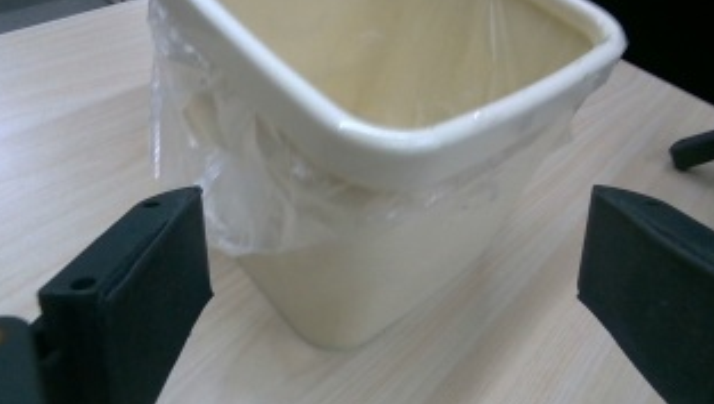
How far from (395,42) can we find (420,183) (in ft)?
0.599

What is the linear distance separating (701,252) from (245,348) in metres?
0.213

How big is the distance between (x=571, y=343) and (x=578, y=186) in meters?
0.133

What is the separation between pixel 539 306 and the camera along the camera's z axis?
288mm

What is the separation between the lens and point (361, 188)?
145 mm

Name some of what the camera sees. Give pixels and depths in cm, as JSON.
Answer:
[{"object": "bin", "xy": [377, 78], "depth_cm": 31.9}]

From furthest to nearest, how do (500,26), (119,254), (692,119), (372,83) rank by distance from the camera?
(692,119) > (372,83) > (500,26) > (119,254)

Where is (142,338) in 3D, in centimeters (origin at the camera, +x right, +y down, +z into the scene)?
(-3.2, 2.0, 7.4)

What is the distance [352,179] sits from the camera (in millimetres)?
143

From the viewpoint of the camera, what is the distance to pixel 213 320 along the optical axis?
0.830ft

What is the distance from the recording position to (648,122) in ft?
1.421

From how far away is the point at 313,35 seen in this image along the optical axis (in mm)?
289

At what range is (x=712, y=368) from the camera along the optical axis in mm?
68

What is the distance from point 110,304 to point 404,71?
26.9 cm

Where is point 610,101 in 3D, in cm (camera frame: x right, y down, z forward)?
(23.0, -9.1, 44.4)

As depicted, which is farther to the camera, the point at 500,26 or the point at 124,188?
the point at 124,188

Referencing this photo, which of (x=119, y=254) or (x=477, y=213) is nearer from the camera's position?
(x=119, y=254)

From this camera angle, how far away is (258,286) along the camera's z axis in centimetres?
26.6
